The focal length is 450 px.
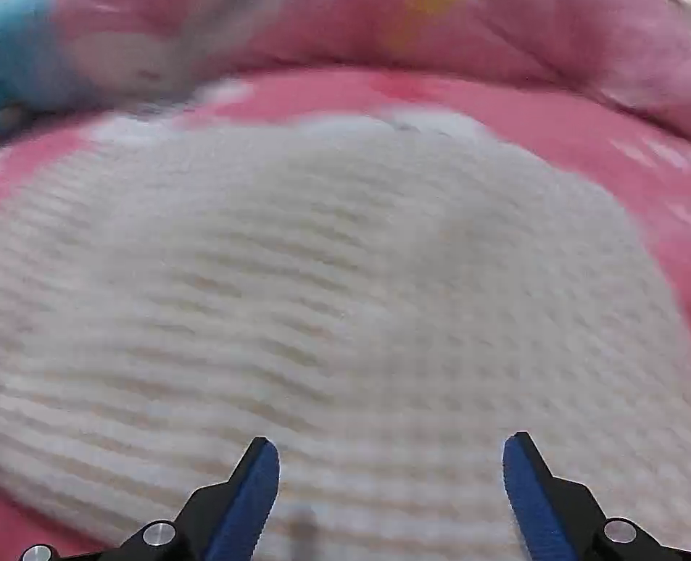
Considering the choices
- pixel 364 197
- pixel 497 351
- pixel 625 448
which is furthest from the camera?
pixel 364 197

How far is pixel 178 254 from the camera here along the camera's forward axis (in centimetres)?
21.9

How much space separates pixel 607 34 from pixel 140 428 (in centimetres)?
66.2

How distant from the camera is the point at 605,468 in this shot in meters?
0.13

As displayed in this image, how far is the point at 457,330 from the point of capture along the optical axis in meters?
0.19

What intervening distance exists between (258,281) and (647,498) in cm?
19.0

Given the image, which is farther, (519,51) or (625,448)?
(519,51)

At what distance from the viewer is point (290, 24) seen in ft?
1.94

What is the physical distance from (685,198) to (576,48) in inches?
12.65

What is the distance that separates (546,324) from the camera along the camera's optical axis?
18.6 cm

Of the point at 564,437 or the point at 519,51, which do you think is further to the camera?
the point at 519,51

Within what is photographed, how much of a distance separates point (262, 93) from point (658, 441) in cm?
58.4

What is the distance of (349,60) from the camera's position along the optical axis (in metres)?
0.63

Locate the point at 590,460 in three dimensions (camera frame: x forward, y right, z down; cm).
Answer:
(13.8, 9.1, 6.5)

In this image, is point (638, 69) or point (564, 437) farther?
point (638, 69)

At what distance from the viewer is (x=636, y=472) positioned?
13.0cm

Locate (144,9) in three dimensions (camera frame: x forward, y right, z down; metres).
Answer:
(0.569, -0.329, -0.441)

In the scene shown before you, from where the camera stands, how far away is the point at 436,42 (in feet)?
1.80

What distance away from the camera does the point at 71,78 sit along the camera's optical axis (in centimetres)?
62.8

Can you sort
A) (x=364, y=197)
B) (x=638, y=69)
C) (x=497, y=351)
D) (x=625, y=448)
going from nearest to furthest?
(x=625, y=448) < (x=497, y=351) < (x=364, y=197) < (x=638, y=69)

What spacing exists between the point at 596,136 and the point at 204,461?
1.615ft

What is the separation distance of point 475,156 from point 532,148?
0.18 m

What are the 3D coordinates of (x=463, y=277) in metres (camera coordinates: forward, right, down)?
(0.207, 0.056, -0.002)
